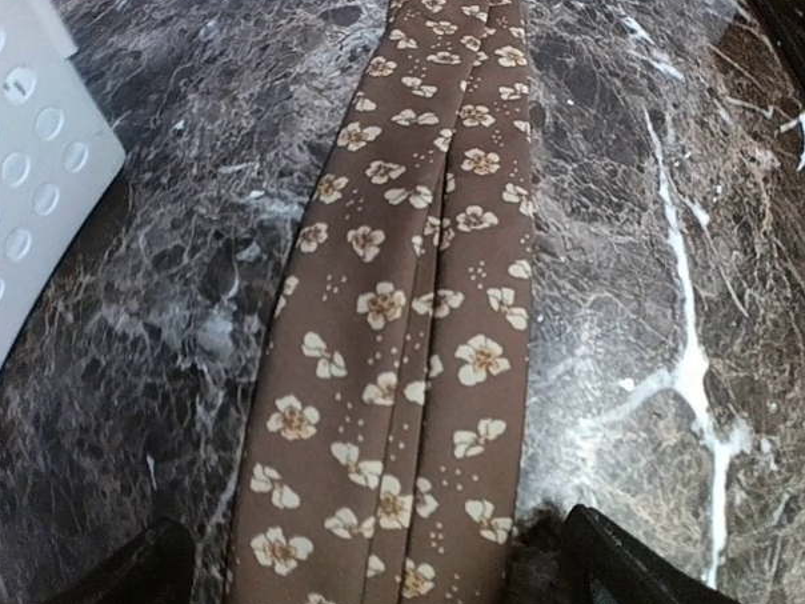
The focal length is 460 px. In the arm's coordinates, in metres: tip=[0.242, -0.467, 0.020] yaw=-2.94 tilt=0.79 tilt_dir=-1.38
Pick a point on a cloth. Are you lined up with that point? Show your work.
Cloth: at (381, 468)
Spot straight below the gripper: (379, 545)
Gap right in the picture ≈ 0.001 m
Gap up in the picture ≈ 0.018 m
Picture right, in the arm's axes = (cos(yaw), sin(yaw)) = (cos(-2.94), sin(-2.94)) = (-0.980, -0.200)
Picture up, in the arm's axes = (-sin(yaw), cos(yaw)) = (0.200, -0.980)
Move = gap right × picture right + gap up × picture up = 0.001 × (-0.980, -0.200) + 0.018 × (0.200, -0.980) = (0.003, -0.018) m
New position = tip + move = (0.242, -0.467) + (0.003, -0.018) = (0.245, -0.485) m
Length of the move = √(0.003² + (-0.018)²) = 0.018 m
Lined up (within 0.02 m)? 0.018 < 0.02, so yes
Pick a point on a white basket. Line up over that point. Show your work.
White basket: at (37, 154)
Spot straight below the gripper: (379, 545)
Gap right in the picture ≈ -0.087 m
Gap up in the picture ≈ 0.087 m
Picture right, in the arm's axes = (cos(yaw), sin(yaw)) = (cos(-2.94), sin(-2.94)) = (-0.980, -0.200)
Picture up, in the arm's axes = (-sin(yaw), cos(yaw)) = (0.200, -0.980)
Move = gap right × picture right + gap up × picture up = -0.087 × (-0.980, -0.200) + 0.087 × (0.200, -0.980) = (0.103, -0.068) m
New position = tip + move = (0.242, -0.467) + (0.103, -0.068) = (0.345, -0.535) m
Length of the move = √(0.103² + (-0.068)²) = 0.123 m
Already lined up (within 0.02 m)? 0.123 ≥ 0.02, so no
